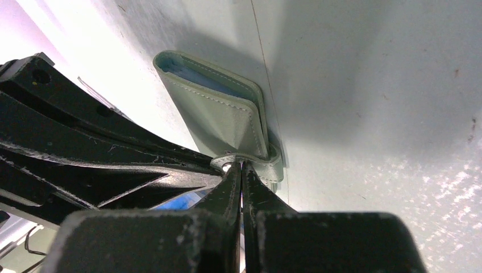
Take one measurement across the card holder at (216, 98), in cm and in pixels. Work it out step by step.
Actual span ≈ 7.9 cm
Opposite edges: (196, 58), (261, 179)
Span in pixels = sqrt((261 - 196)^2 + (179 - 58)^2) = 137 px
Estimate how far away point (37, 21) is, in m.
0.482
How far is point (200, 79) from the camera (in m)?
0.134
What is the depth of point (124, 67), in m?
0.254
